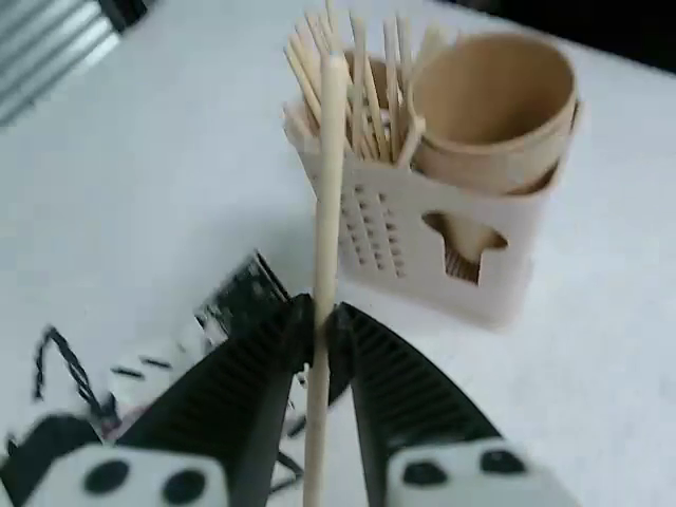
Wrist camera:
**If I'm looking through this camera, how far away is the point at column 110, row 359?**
It's 0.390 m away.

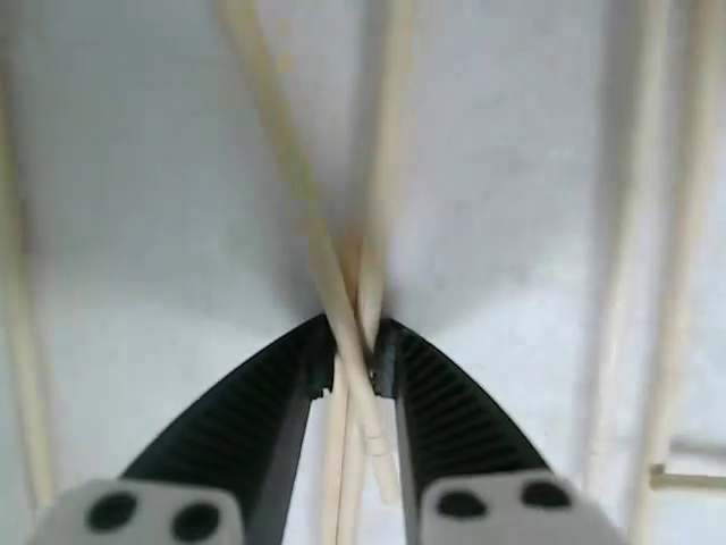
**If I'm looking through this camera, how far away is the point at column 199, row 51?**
It's 0.110 m away.

